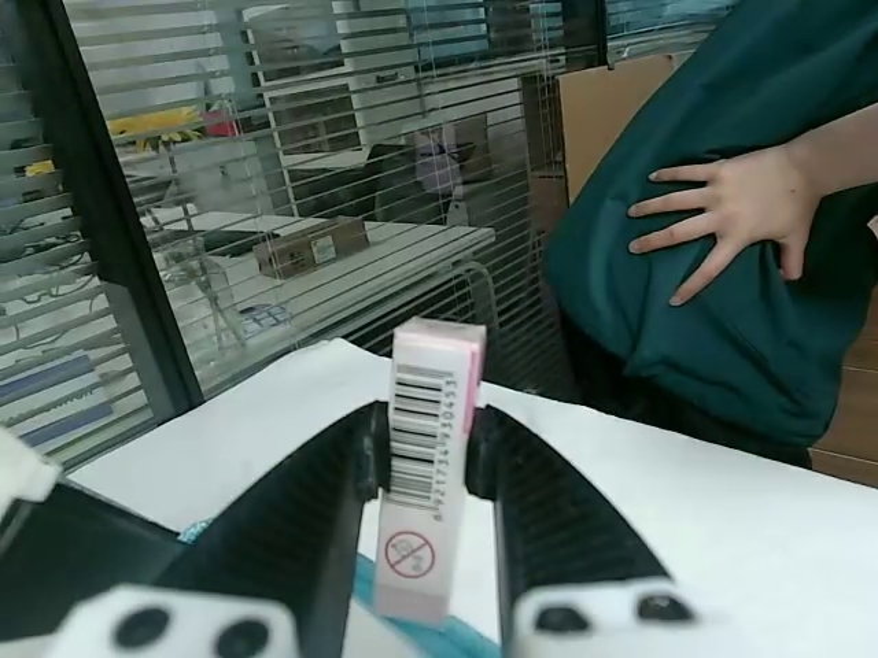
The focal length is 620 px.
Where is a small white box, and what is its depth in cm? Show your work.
Location: (427, 451)
Edges: (390, 465), (464, 476)
Size in the image = √((464 − 390)² + (476 − 465)²) = 75 px
Physical size ≈ 1.6 cm
Distance from the camera = focal length × physical size / size in the image = 620 × 1.6 / 75 = 13.2 cm
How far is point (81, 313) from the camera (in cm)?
65.1
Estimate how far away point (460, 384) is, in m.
0.126
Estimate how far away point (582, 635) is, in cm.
7.3
